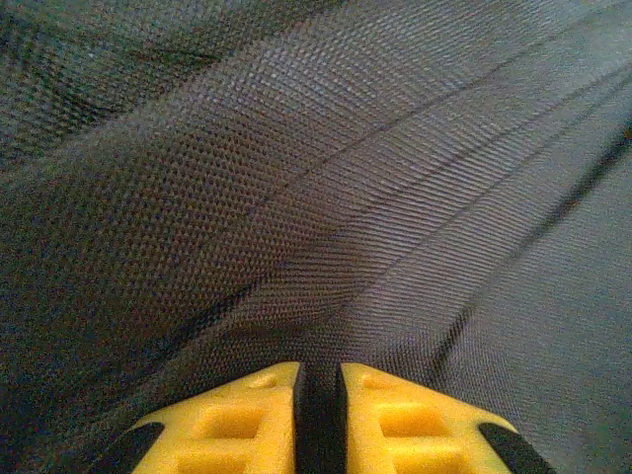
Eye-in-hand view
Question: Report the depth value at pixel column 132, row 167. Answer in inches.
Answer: ~2.8 in.

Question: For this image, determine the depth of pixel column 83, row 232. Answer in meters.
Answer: ~0.069 m.

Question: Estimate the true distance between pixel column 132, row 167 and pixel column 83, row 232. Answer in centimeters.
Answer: ~1.5 cm.

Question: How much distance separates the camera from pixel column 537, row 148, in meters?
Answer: ~0.126 m.

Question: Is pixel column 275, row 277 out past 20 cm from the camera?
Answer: No.

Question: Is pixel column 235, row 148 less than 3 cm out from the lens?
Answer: No.

